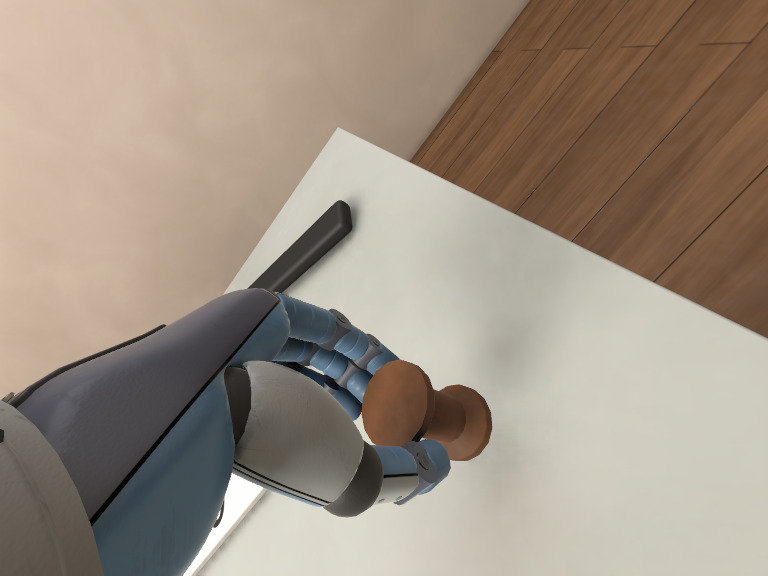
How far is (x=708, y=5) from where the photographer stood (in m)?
1.003

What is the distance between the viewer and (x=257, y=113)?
1.420 m

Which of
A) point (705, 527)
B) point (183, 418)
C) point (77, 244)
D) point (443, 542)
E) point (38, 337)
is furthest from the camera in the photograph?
point (38, 337)

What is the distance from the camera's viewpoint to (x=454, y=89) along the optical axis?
1.701 metres

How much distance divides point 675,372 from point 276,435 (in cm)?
17.3

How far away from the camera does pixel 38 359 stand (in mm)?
1563

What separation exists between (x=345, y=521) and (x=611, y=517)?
0.567ft

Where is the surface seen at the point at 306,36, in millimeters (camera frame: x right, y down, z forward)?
(-305, -990, 1355)

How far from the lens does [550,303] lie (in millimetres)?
206

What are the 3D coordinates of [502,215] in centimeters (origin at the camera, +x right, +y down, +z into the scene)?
(8.9, -5.5, 25.9)

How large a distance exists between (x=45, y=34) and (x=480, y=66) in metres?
1.684

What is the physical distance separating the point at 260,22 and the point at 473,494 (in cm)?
162.8

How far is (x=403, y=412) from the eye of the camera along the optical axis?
0.447 feet

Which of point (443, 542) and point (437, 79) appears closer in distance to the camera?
point (443, 542)

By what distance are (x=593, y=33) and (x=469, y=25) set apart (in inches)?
21.92

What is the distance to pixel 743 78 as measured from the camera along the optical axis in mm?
862

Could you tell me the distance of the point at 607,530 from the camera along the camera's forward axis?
14.9cm

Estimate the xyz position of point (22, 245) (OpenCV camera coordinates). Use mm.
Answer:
(-1398, -164, 1330)

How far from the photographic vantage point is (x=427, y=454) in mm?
118

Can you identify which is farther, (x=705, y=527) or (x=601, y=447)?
(x=601, y=447)

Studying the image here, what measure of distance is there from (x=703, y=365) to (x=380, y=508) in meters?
0.199

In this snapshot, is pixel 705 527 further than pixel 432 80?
No

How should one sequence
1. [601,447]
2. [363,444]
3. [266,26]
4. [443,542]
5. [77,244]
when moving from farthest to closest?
[77,244], [266,26], [443,542], [601,447], [363,444]
